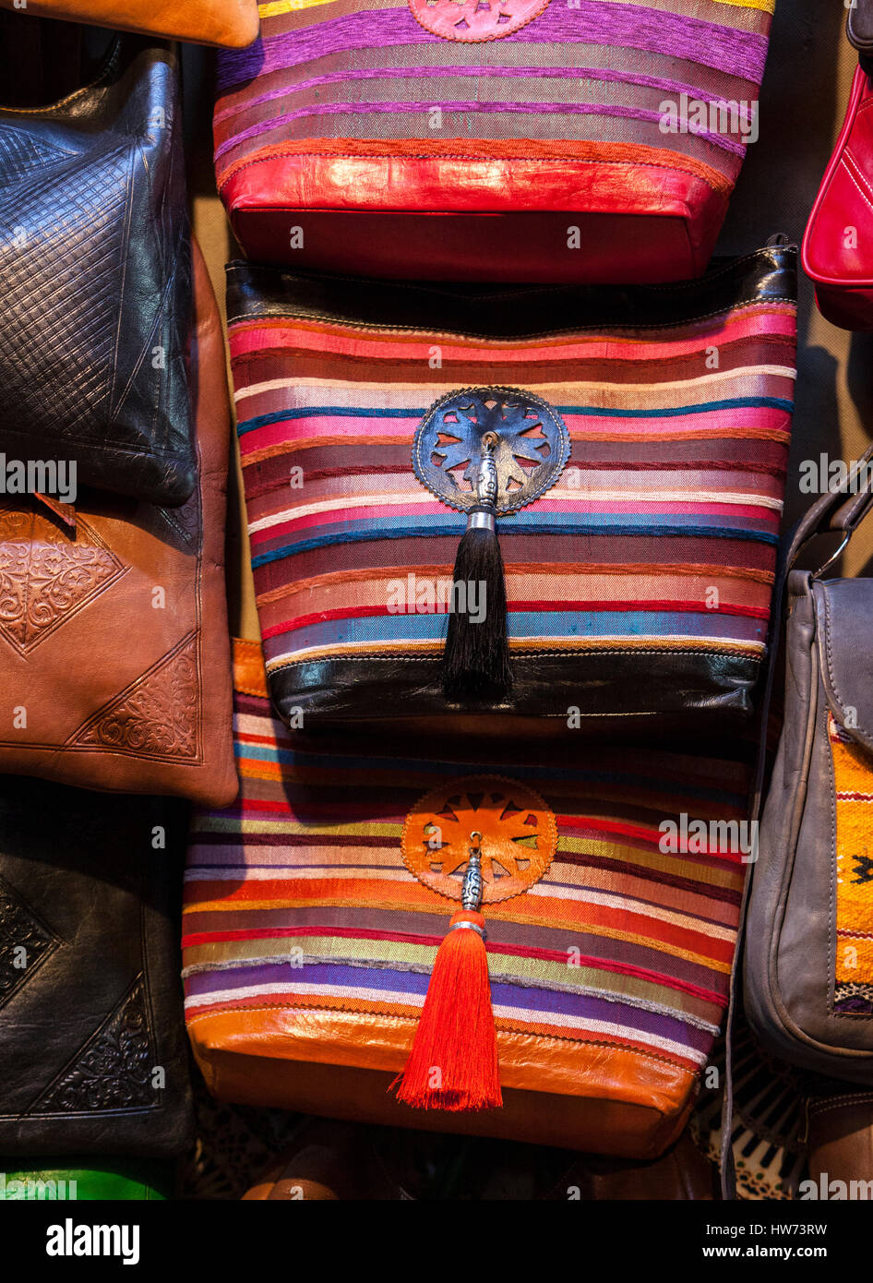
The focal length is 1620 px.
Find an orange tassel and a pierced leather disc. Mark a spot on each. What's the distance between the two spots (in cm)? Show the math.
Orange tassel: pixel (455, 1029), depth: about 83.1 cm
Pierced leather disc: pixel (513, 449), depth: about 87.0 cm
Offset across the image: about 30.3 cm
Depth offset = 87.0 - 83.1 = 3.9 cm
Straight-line distance = sqrt(offset across the image^2 + depth offset^2) = sqrt(30.3^2 + 3.9^2) = 30.5 cm
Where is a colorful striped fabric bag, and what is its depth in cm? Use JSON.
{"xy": [563, 515], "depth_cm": 85.5}
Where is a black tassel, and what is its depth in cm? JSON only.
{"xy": [488, 634], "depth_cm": 83.3}
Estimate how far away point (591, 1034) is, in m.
0.85
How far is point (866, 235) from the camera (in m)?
0.85
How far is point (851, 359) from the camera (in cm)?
95.5
